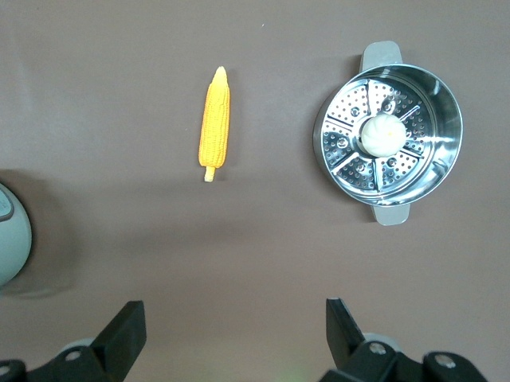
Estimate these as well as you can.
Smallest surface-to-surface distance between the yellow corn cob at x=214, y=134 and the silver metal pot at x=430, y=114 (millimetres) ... 151
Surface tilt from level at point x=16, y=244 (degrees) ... 85
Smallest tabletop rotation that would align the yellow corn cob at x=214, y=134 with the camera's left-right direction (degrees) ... 82
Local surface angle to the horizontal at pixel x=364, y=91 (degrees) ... 5
